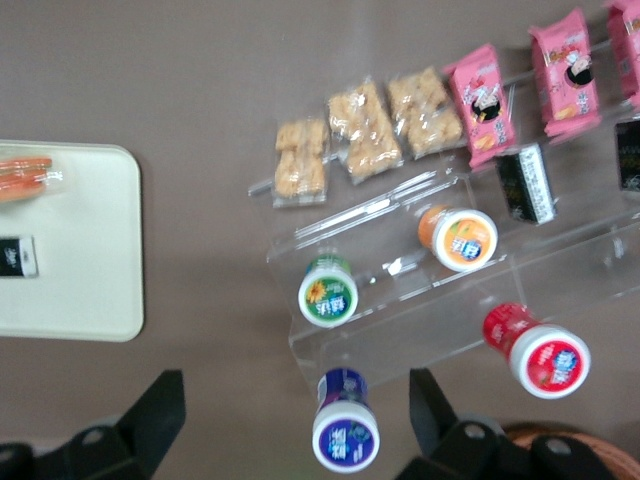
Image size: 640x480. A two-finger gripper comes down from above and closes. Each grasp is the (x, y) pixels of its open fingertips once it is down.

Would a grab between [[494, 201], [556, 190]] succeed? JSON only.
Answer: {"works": true}

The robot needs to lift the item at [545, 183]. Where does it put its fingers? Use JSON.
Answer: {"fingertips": [[488, 198], [554, 168]]}

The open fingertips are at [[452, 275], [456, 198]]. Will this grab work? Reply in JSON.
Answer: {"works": true}

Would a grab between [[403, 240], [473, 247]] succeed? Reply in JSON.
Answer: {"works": false, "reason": "finger_hits_object"}

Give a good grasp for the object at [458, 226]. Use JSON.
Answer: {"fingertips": [[438, 272], [474, 199]]}

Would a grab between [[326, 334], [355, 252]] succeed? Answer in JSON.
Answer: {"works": true}

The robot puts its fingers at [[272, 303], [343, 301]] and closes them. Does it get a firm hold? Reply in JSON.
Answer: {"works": false, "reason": "finger_hits_object"}

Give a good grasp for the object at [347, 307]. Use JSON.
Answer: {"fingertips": [[291, 289], [365, 291]]}

